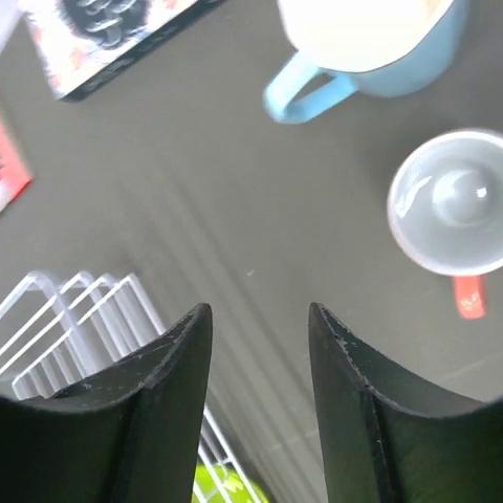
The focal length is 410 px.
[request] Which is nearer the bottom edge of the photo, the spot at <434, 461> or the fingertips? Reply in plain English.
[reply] The spot at <434, 461> is nearer the bottom of the photo than the fingertips.
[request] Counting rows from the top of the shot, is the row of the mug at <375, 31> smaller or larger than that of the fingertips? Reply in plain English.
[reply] The row number is smaller for the mug at <375, 31>.
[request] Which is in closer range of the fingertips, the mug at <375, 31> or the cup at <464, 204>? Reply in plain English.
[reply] Pretty sure it's the mug.
